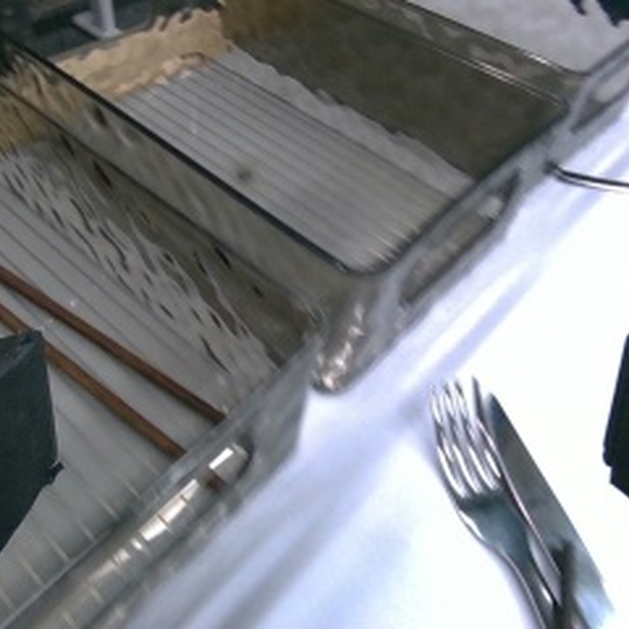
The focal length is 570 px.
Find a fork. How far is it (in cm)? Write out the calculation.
Position in the image: (491, 517)
Edge pixels: (464, 518), (511, 500)
Size in pixels = √((511 - 464)² + (518 - 500)²) = 50 px
True size ≈ 1.9 cm
Distance from the camera = focal length · true size / size in pixels = 570 · 1.9 / 50 = 21.7 cm
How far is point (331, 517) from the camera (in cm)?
20.9
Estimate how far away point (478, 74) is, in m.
0.294
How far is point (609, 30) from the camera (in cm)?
36.6
